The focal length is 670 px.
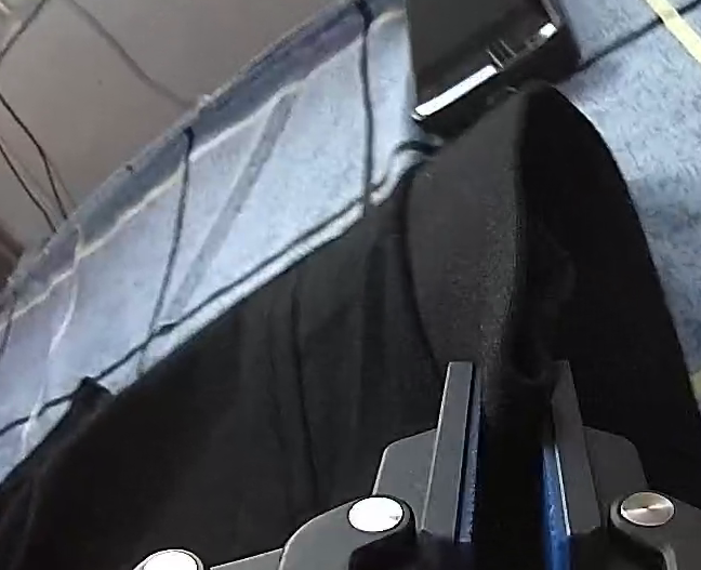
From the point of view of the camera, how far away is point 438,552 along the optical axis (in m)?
0.077

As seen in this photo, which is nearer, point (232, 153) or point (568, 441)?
point (568, 441)

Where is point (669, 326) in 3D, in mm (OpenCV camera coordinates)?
(74, 11, 145)

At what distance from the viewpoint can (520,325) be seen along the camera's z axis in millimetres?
115

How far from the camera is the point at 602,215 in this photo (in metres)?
0.156

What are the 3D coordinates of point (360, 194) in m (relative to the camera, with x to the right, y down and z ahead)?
(0.004, -0.041, 0.305)

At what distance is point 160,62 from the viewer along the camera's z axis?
690mm

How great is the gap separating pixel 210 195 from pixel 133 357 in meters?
0.116

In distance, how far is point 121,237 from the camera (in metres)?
0.506

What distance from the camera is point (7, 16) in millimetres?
668

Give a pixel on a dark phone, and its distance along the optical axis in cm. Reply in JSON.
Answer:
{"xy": [481, 17], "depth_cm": 29.7}

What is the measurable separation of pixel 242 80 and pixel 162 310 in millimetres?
176

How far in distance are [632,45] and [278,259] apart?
0.616 feet

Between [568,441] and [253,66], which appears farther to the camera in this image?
[253,66]

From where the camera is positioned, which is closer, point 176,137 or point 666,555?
point 666,555

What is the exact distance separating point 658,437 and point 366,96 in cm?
27.3

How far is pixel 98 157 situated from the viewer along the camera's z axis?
2.587ft

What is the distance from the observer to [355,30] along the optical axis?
1.357ft

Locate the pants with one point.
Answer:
(246, 407)
